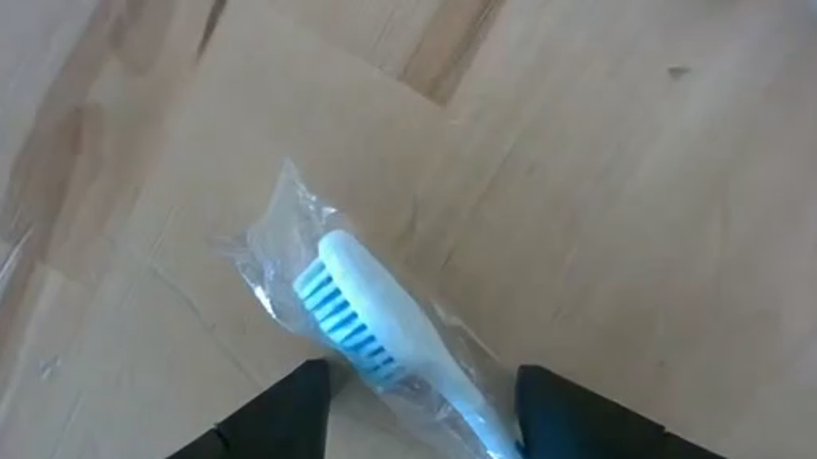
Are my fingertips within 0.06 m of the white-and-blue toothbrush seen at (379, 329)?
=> Yes.
